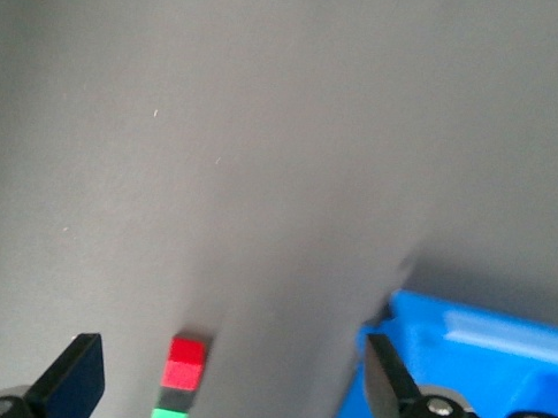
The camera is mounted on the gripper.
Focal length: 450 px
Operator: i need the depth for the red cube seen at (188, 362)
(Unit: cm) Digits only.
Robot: 45.8
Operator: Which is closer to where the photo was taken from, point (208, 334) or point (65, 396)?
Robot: point (65, 396)
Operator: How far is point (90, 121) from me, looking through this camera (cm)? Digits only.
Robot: 37.8
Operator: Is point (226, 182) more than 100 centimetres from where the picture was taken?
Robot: no
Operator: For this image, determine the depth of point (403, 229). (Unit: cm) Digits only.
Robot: 44.5
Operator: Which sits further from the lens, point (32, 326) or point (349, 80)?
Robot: point (32, 326)
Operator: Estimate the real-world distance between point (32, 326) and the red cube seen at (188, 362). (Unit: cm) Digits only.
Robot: 16.7
